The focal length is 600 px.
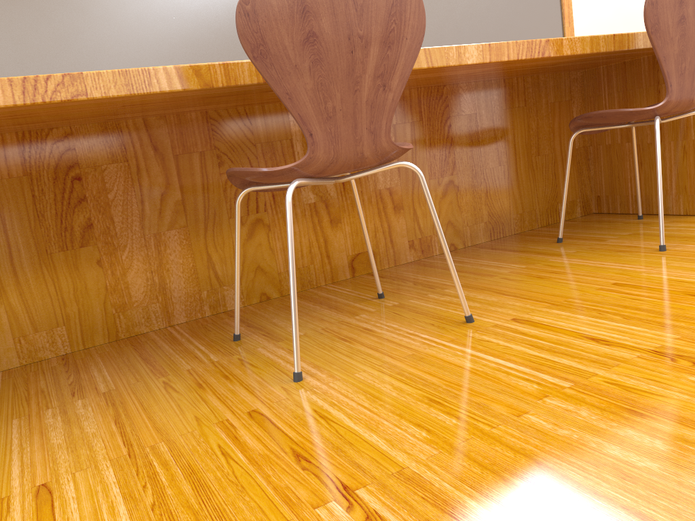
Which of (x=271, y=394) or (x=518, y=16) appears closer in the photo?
(x=271, y=394)

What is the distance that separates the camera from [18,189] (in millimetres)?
1445

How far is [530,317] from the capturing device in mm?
1259

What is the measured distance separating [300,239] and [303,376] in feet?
2.44

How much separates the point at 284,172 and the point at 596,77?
5.38 feet

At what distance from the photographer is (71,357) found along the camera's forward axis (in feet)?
4.88

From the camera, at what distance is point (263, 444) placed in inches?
34.6

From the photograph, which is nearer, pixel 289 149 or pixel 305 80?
pixel 305 80

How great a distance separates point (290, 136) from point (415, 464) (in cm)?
121

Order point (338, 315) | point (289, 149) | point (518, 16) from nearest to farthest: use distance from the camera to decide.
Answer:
point (338, 315) → point (289, 149) → point (518, 16)

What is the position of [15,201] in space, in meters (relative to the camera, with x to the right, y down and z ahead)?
(-0.80, -0.14, 1.44)

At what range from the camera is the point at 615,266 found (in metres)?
1.55

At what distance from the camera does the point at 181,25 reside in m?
1.63

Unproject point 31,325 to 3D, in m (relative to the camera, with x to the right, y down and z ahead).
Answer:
(-0.78, 0.16, 1.49)

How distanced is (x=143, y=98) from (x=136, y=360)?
0.59 m

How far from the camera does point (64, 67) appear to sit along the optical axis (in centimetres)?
151

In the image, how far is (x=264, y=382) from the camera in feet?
3.68

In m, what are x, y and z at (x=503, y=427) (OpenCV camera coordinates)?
(0.21, 0.23, 0.82)

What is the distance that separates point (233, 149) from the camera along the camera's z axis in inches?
66.4

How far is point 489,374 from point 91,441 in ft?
2.17

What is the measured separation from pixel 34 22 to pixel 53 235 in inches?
20.5

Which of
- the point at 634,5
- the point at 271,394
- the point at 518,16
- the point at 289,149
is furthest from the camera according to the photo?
the point at 634,5
